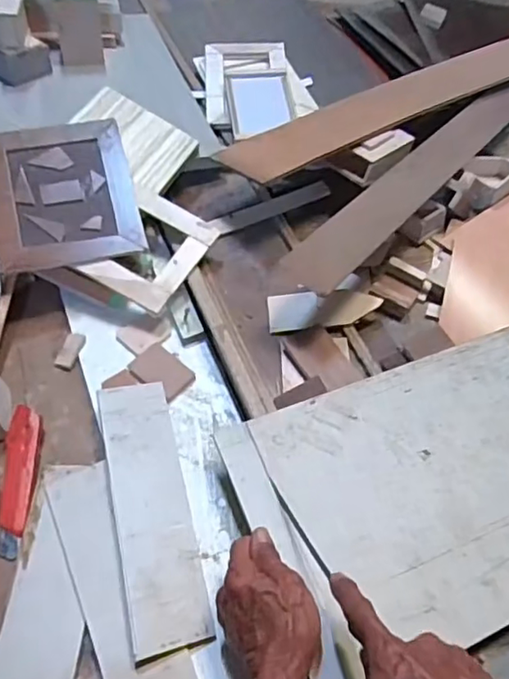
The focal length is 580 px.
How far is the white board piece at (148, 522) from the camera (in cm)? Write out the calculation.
Edges: (134, 384), (173, 651)
Real span ≈ 25.5 cm
Apparent span = √((173 − 134)² + (651 − 384)²) = 270 px
Depth = focal length × real span ÷ apparent span = 580 × 25.5 ÷ 270 = 54.8 cm
